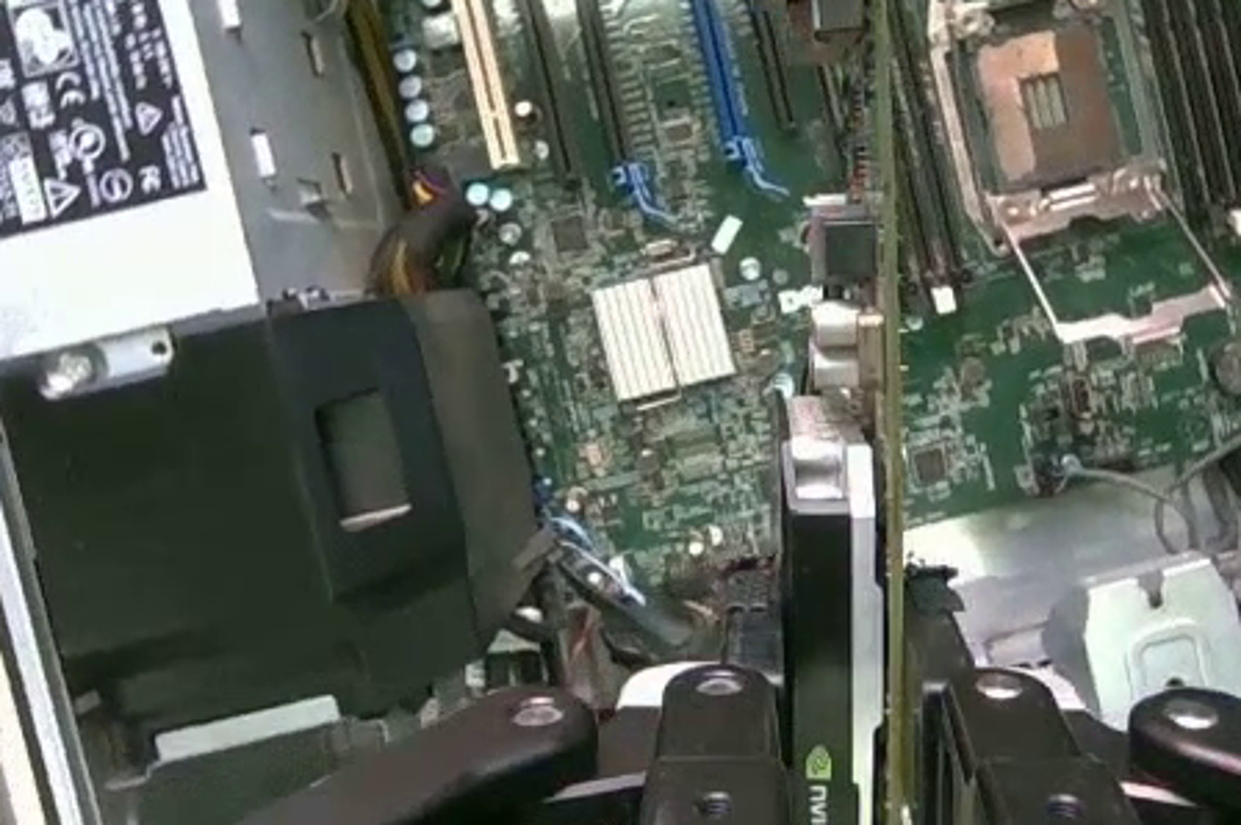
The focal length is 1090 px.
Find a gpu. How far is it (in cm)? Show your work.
Pixel: (832, 519)
Edges: (782, 643), (882, 643)
Size in pixels = 882 - 782 = 100 px
Physical size ~ 1.2 cm
Depth = focal length * physical size / size in pixels = 1090 * 1.2 / 100 = 13.1 cm
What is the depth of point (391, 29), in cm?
39.5
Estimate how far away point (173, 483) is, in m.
0.249
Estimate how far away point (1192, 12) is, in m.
0.410
